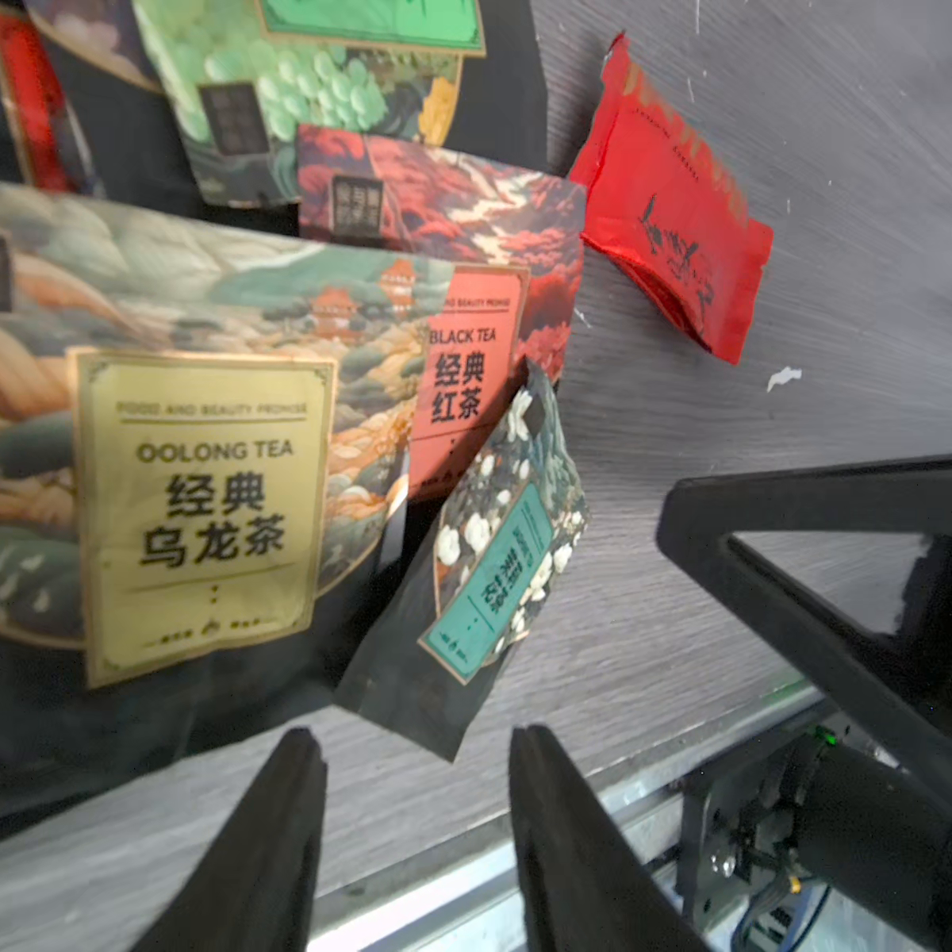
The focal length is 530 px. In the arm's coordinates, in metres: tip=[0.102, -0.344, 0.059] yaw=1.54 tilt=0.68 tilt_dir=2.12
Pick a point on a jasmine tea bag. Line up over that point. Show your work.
Jasmine tea bag: at (490, 561)
Going straight down, the gripper lands at: (349, 711)
Error right in the picture ≈ 0.038 m
Error up in the picture ≈ 0.024 m
Picture right, in the arm's axes = (cos(yaw), sin(yaw)) = (cos(1.54), sin(1.54)) = (0.031, 1.000)
Picture up, in the arm's axes = (-sin(yaw), cos(yaw)) = (-1.000, 0.031)
Move = error right × picture right + error up × picture up = 0.038 × (0.031, 1.000) + 0.024 × (-1.000, 0.031) = (-0.023, 0.039) m
New position = tip + move = (0.102, -0.344) + (-0.023, 0.039) = (0.079, -0.305) m
Distance to move = √((-0.023)² + 0.039²) = 0.045 m
Lined up already (within 0.02 m)? 0.045 ≥ 0.02, so no
